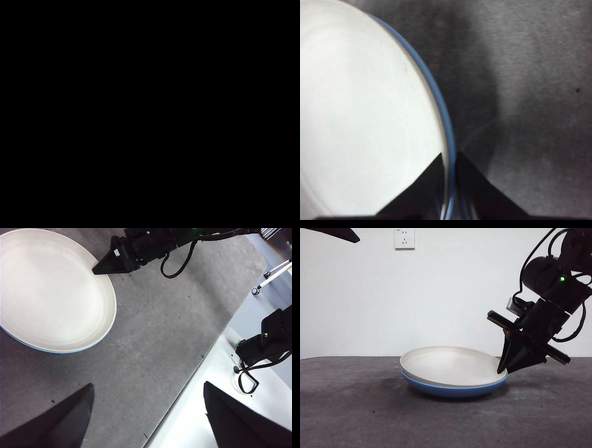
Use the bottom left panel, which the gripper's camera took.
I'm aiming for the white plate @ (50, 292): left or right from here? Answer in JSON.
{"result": "left"}

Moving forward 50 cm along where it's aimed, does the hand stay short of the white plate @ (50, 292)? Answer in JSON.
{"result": false}

